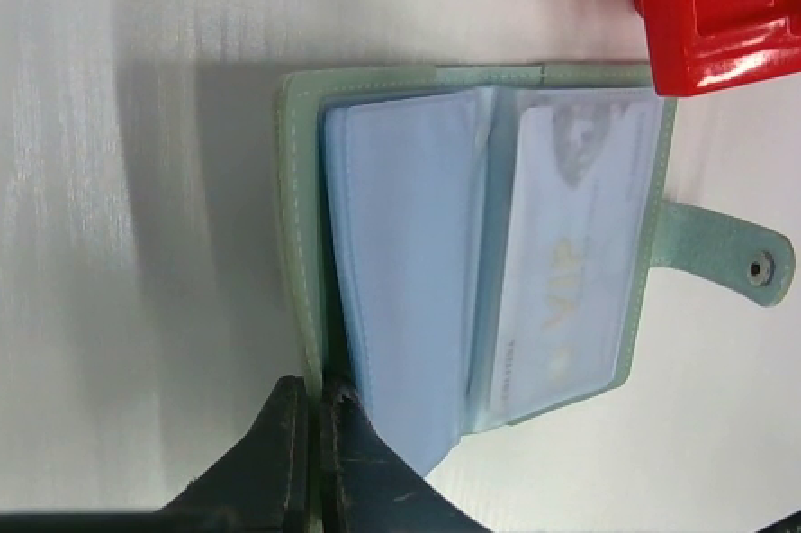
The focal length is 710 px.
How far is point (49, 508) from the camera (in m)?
0.150
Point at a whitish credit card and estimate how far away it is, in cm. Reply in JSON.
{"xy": [585, 148], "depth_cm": 18.1}
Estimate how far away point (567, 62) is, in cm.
18.9
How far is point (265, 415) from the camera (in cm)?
11.8
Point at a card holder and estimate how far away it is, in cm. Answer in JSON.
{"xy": [405, 231], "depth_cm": 14.7}
